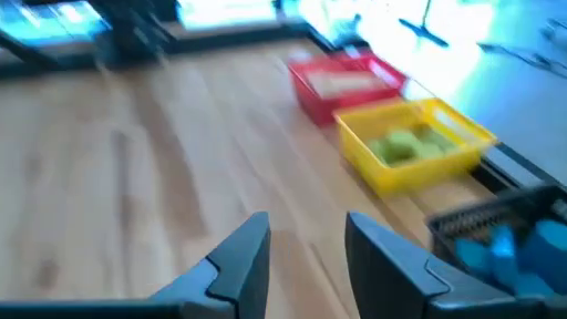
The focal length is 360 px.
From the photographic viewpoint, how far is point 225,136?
1.636 feet

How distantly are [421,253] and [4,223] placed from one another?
1.433 feet

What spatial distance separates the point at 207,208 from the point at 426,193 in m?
0.25

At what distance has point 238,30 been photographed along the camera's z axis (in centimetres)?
76.8

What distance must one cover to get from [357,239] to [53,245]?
14.27 inches

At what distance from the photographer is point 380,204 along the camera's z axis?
0.40 meters

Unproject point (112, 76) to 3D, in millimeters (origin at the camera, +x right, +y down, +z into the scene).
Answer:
(-305, -147, 632)

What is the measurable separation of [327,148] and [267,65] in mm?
273

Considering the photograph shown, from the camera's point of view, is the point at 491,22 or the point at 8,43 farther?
the point at 491,22

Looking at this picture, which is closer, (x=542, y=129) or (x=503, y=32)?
(x=542, y=129)

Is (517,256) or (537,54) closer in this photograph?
(517,256)

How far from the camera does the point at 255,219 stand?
99mm

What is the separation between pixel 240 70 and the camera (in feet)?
2.18

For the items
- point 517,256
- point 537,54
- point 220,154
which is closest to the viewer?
point 517,256

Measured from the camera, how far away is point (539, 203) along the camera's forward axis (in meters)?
0.36

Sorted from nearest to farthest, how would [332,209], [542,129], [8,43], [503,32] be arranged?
[332,209] → [8,43] → [542,129] → [503,32]

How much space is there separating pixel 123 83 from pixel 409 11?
364.1 cm

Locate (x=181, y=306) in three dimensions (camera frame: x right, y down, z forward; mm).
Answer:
(-10, 15, 35)

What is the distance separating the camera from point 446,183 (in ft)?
1.42

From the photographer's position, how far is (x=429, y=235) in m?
0.37

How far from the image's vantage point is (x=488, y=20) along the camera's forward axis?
11.087 feet

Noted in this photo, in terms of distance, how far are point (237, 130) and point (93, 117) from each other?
22.0cm

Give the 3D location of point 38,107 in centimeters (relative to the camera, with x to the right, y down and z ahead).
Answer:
(-38.2, -8.0, 54.6)
